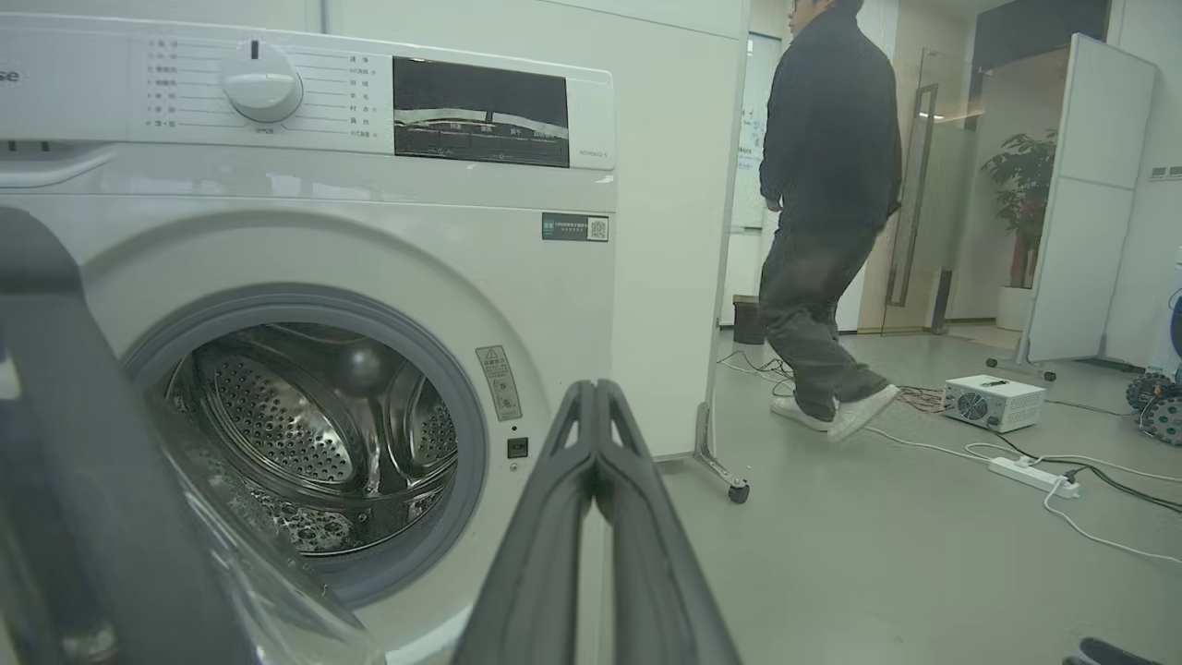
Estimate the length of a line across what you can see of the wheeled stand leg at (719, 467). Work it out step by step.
Real span ≈ 24.9 cm
Edge pixels: (696, 420), (737, 503)
Span in pixels = √((737 - 696)² + (503 - 420)²) = 93 px
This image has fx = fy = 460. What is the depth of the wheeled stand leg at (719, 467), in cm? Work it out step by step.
Depth = focal length × real span / span in pixels = 460 × 24.9 / 93 = 123.2 cm
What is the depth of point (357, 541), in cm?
46.8
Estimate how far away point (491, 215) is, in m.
0.397
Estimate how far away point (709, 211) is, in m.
1.224
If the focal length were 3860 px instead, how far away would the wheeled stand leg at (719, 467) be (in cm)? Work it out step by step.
Depth = focal length × real span / span in pixels = 3860 × 24.9 / 93 = 1033.5 cm
